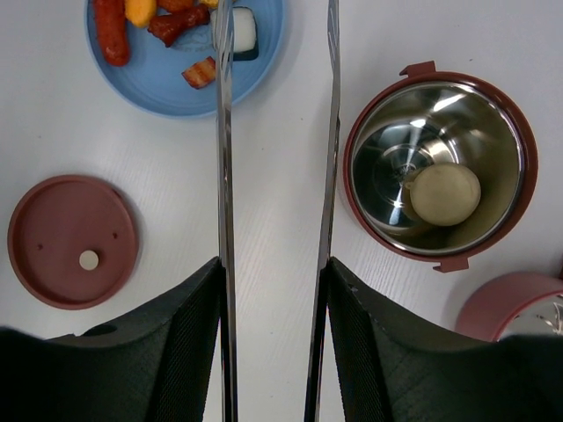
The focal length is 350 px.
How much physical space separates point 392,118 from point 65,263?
37.4cm

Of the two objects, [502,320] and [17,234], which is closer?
[502,320]

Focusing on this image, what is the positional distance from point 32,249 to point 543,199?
1.784 ft

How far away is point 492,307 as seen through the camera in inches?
12.47

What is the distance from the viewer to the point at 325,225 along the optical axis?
0.359 meters

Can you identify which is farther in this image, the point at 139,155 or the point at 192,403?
the point at 139,155

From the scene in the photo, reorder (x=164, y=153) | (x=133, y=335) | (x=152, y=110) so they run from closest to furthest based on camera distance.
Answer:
1. (x=133, y=335)
2. (x=152, y=110)
3. (x=164, y=153)

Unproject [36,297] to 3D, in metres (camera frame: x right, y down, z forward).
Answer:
(-0.264, 0.090, 0.367)

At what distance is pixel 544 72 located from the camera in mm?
341

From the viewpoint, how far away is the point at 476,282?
354 millimetres

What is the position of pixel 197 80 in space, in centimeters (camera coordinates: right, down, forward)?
(-8.3, -13.2, 33.8)

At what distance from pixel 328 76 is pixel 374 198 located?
134mm

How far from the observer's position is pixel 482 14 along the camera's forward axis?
1.119 ft

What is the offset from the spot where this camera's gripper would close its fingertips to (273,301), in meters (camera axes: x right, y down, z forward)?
(-0.005, 0.073, 0.218)

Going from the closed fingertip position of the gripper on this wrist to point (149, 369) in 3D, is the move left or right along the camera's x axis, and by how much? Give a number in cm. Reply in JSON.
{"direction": "left", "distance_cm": 2.0}

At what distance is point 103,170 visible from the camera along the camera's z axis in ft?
1.213

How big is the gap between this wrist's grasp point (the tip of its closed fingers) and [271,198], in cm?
21.6

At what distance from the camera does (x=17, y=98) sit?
1.216 ft

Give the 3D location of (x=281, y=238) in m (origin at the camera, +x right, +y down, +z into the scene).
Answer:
(0.001, 0.026, 0.363)

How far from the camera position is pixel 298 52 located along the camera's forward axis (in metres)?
0.353

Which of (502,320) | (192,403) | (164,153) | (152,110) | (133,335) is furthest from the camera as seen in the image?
(164,153)

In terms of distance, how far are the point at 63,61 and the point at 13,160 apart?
0.121 m

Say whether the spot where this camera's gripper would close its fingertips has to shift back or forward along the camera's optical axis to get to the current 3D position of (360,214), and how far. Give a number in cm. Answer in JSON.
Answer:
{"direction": "forward", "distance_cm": 11.7}

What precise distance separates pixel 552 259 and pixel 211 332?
14.96 inches

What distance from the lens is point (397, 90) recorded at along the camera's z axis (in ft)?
0.869

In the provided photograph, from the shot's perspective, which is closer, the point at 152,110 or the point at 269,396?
the point at 152,110

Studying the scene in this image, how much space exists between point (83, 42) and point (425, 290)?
0.447 m
